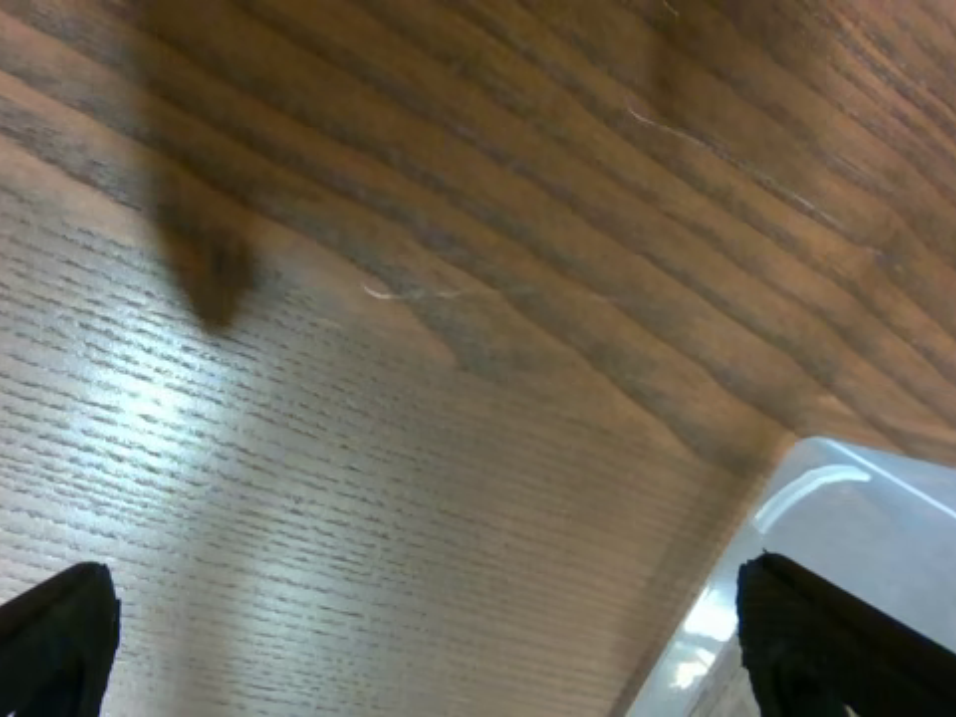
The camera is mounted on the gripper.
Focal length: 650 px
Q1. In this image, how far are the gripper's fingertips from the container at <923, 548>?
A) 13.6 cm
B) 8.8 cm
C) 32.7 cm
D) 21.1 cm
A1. D)

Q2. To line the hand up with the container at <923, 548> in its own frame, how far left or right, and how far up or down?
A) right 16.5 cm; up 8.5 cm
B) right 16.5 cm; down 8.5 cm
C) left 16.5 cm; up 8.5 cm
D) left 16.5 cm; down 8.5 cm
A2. B)

